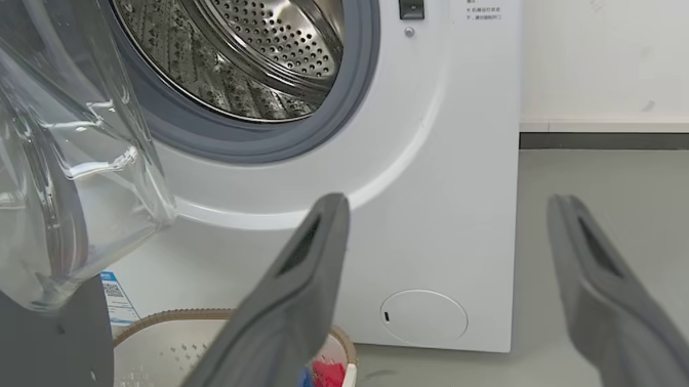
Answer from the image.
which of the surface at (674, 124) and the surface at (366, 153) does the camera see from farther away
the surface at (674, 124)
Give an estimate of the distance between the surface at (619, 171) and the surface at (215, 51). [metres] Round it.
0.82 meters
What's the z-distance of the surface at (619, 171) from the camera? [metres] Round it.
0.99 meters
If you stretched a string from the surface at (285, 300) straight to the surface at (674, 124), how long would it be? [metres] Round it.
1.15 meters
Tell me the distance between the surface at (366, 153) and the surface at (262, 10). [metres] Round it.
0.47 meters
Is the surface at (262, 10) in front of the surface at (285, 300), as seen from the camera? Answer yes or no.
no
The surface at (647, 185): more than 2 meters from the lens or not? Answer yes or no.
no
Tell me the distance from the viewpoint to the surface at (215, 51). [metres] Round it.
0.91 meters
